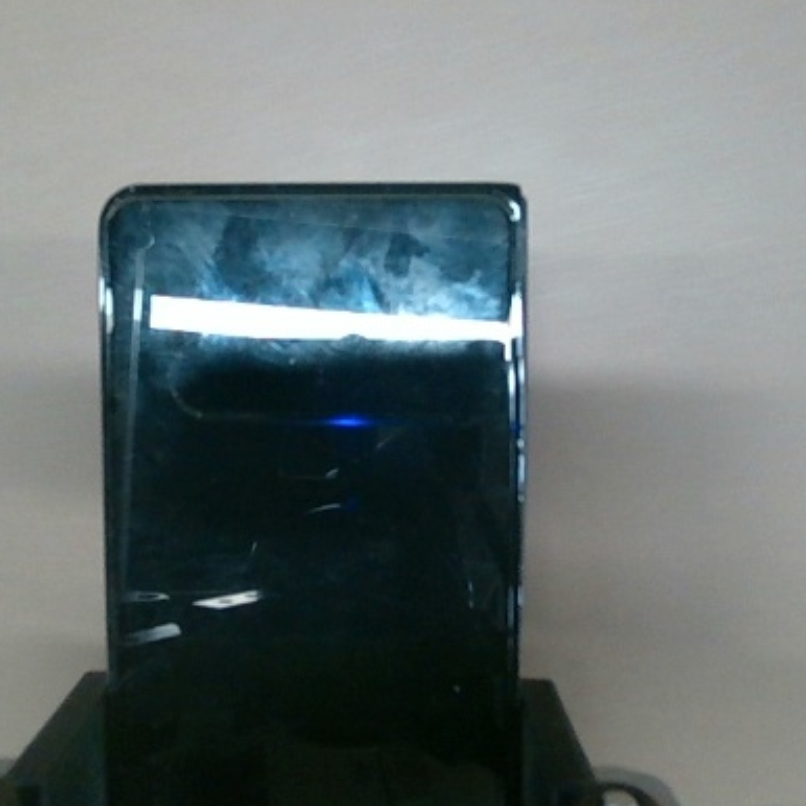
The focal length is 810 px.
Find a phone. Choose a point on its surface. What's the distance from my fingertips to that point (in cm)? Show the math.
Where the fingertips would meet: pixel (325, 708), depth ≈ 16.4 cm
Phone: pixel (316, 378), depth ≈ 13.4 cm
Forward = object depth - fingertip depth = 13.4 - 16.4 = -3.0 cm
Right of the fingertips ≈ 0.0 cm
Down from the fingertips ≈ -6.6 cm
Straight-line distance = √(forward² + right² + down²) = √((-3.0)² + 0.0² + (-6.6)²) = 7.2 cm
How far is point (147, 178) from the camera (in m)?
0.178
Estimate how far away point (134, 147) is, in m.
0.177
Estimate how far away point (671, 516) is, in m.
0.178
